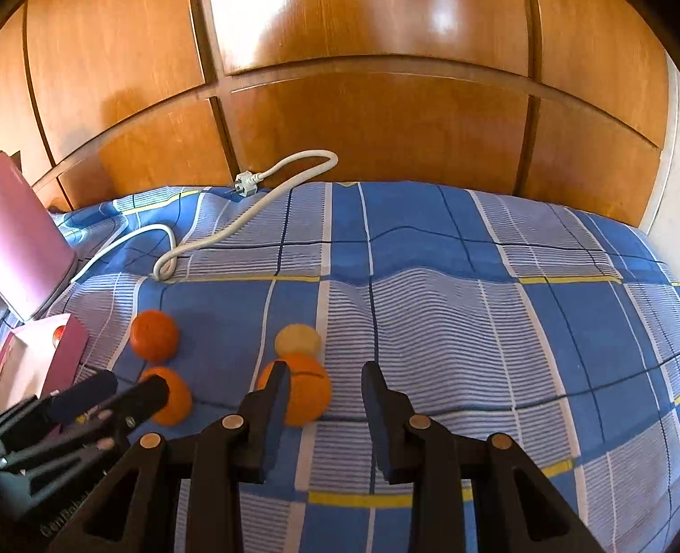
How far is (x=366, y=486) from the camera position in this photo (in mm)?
113

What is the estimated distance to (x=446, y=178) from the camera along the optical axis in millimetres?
330

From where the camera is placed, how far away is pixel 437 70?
0.239 meters

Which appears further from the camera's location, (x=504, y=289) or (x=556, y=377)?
(x=504, y=289)

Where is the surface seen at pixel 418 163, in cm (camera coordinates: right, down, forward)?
(9.9, -14.3, 32.0)

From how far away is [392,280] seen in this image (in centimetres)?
21.3

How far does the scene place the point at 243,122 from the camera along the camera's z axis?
0.290 m

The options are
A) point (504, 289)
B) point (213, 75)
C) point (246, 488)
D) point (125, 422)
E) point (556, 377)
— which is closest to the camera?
point (125, 422)

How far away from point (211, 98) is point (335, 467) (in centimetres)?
38.6

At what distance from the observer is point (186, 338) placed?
0.186 metres

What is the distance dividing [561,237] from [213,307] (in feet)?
1.221

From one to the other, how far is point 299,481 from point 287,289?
0.454 feet

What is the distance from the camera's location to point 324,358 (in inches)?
6.71

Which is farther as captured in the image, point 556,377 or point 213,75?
point 213,75

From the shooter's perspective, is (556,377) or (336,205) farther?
(336,205)

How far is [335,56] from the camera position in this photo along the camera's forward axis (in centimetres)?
23.7

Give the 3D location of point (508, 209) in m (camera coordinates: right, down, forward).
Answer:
(0.200, -0.082, 0.281)

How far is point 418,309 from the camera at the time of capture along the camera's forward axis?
0.189 metres

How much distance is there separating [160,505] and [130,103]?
1.432 feet

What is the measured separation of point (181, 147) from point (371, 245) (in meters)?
0.288

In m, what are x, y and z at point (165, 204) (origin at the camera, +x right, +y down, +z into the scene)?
(-0.249, -0.108, 0.337)

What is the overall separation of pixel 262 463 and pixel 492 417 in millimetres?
134

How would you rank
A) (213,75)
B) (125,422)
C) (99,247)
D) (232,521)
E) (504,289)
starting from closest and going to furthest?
(232,521) < (125,422) < (504,289) < (213,75) < (99,247)
